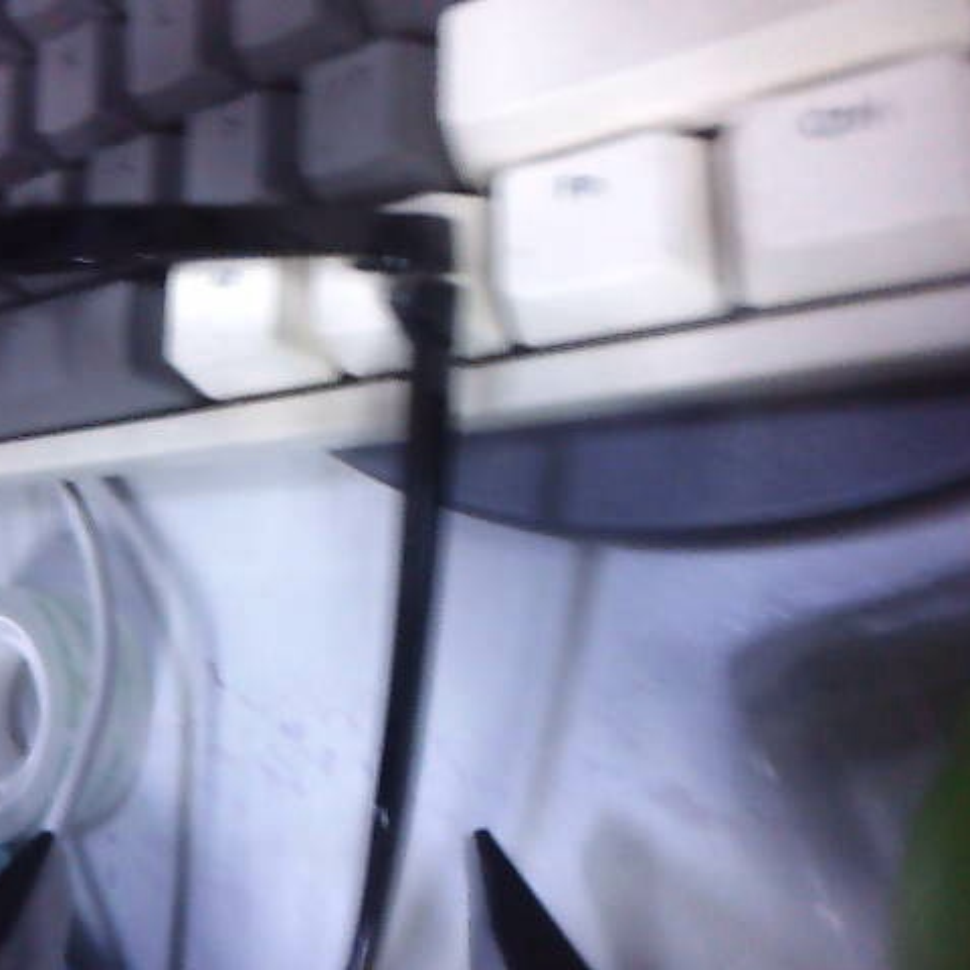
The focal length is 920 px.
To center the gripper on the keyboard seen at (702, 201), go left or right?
I'm going with right.
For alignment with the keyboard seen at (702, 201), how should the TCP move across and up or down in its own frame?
Move 42 millimeters to the right and 58 millimeters up.
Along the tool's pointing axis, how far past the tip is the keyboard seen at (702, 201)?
The keyboard seen at (702, 201): 28 millimeters.
